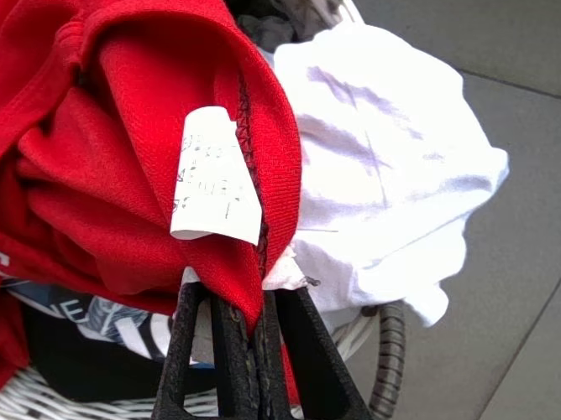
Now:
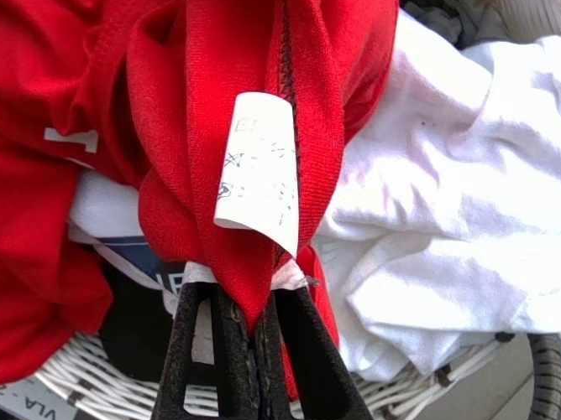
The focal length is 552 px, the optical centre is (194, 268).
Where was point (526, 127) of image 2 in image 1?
[309, 116]
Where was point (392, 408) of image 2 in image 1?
hidden
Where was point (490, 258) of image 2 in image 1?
[319, 241]
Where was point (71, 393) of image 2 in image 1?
out of view
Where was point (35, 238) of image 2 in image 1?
out of view
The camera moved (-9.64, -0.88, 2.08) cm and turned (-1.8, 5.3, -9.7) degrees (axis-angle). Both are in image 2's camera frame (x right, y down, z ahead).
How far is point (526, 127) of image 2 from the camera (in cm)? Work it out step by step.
Match in image 1: (309, 116)
Lens distortion: small
Corrected for the turn = (309, 116) rotated by (1.8, -5.3, 9.7) degrees = (283, 117)
Shift in x = 283 - 526 = -243 px
Pixels from centre = 283 - 194 = 89 px
Depth = (focal length * move right - pixels from centre * move ahead) / shift = (552 * (-9.64) - 89 * 2.08) / (-243) = (-5321.28 - 185.12) / (-243) = -5506.4 / (-243) = 22.7 cm
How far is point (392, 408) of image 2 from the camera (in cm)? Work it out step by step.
Match in image 1: hidden, so can't triangulate
Depth by eye ~ 31.3 cm
